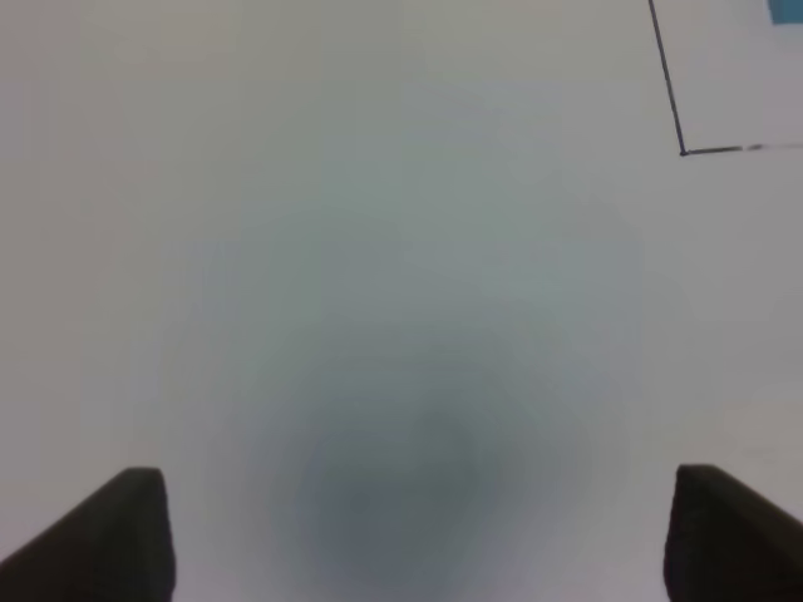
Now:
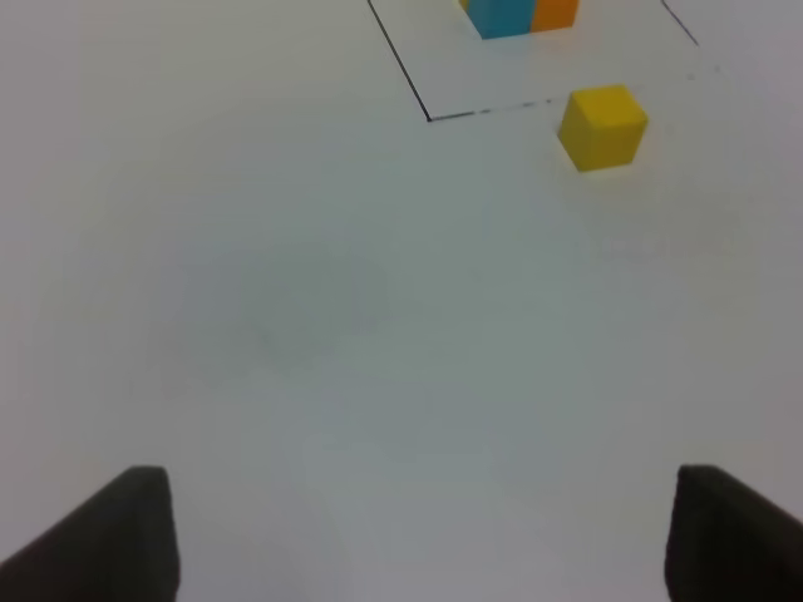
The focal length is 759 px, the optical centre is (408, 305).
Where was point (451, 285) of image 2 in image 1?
[660, 400]
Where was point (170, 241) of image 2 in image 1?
[370, 295]
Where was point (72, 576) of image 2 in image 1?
on the gripper
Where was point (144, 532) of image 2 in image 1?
on the gripper
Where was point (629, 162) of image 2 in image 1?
out of view
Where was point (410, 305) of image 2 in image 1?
[612, 420]
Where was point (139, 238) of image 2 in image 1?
[341, 288]
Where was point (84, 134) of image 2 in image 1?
[290, 134]
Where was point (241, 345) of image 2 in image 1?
[432, 441]
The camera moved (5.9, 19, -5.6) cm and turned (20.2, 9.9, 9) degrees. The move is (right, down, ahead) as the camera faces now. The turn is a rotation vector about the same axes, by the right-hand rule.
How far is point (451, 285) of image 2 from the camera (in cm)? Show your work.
In image 1: (660, 400)
Lens distortion: small
With the camera's turn undone = (660, 400) rotated by (-20.2, -9.9, -9) degrees = (573, 650)
Parallax in y = 650 - 285 = 365 px
Pixels from centre = 650 - 305 = 345 px
Depth = (focal length * move down - pixels from centre * move ahead) / parallax = (759 * 19 - 345 * (-5.6)) / 365 = (14421 - (-1932)) / 365 = 16353 / 365 = 44.8 cm
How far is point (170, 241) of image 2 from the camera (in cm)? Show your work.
In image 1: (370, 295)
Lens distortion: small
With the camera's turn undone = (370, 295) rotated by (-20.2, -9.9, -9) degrees = (250, 594)
Parallax in y = 594 - 241 = 353 px
Pixels from centre = 594 - 305 = 289 px
Depth = (focal length * move down - pixels from centre * move ahead) / parallax = (759 * 19 - 289 * (-5.6)) / 353 = (14421 - (-1618.4)) / 353 = 16039.4 / 353 = 45.4 cm
